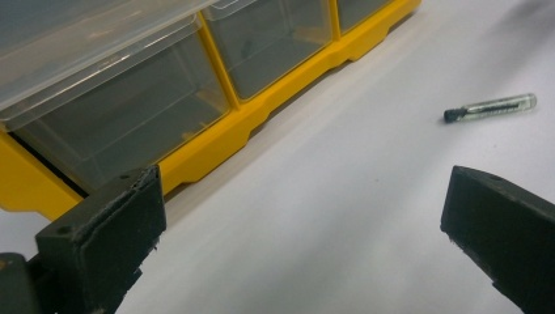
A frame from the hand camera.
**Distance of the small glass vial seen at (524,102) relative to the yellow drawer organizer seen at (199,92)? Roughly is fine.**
214 millimeters

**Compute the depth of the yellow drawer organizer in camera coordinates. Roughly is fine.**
201 millimeters

